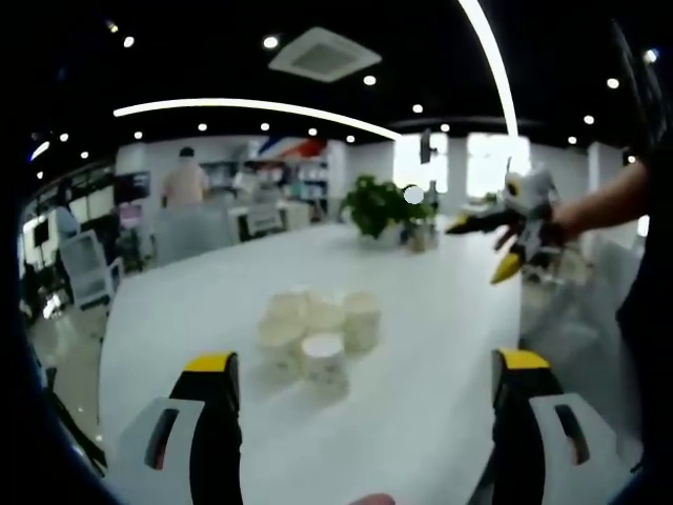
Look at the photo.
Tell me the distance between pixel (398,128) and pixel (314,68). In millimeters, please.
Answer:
Around 3862 mm, point to point.
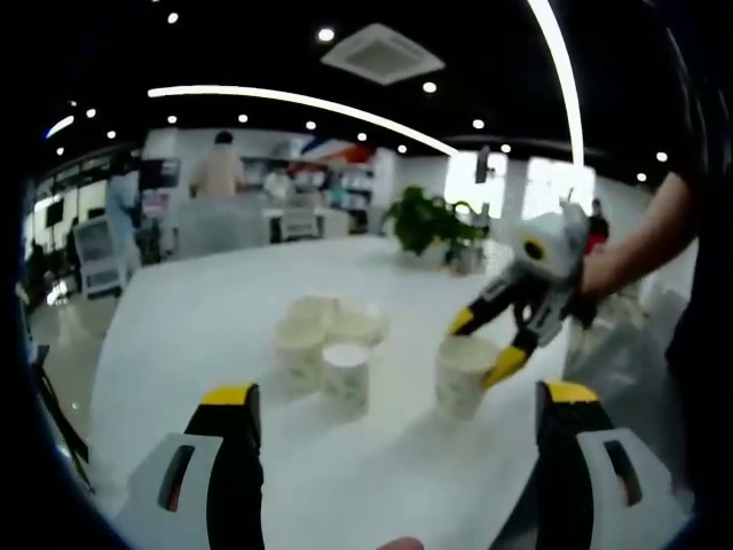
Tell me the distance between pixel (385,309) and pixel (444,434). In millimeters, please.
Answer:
Around 344 mm, point to point.
